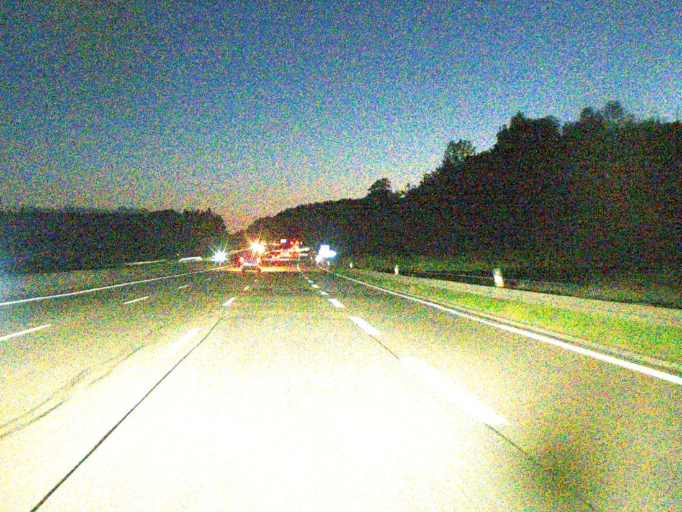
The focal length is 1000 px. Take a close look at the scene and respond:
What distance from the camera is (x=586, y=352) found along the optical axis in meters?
18.4

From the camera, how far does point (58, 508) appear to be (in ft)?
20.4

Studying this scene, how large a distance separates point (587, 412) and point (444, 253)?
202 ft

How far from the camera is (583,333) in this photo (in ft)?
69.5

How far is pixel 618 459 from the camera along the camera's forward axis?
26.8 ft

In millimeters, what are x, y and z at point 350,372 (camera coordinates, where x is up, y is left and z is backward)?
(-1584, -139, -14324)

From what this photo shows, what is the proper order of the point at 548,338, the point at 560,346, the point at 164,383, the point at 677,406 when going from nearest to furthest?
the point at 677,406 < the point at 164,383 < the point at 560,346 < the point at 548,338

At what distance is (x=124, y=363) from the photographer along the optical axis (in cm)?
1517

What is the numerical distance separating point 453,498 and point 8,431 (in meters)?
4.42

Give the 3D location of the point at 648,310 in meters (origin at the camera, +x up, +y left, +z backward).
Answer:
(-0.95, -5.57, -18.42)

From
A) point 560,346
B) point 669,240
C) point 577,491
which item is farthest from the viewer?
point 669,240

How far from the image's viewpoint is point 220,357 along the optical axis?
16241 mm

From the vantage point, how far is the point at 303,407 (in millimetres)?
10803

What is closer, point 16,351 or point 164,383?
point 164,383

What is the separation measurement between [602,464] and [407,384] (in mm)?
5093

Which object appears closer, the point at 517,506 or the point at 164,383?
the point at 517,506

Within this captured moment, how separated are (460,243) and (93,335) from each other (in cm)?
5403

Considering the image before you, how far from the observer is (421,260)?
7297 cm

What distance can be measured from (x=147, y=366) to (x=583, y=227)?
68.1 metres

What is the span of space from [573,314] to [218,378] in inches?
487

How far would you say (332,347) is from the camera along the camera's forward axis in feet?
60.4

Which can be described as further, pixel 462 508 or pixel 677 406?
pixel 677 406

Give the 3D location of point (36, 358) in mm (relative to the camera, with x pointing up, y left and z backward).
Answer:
(-1555, 4838, -15734)
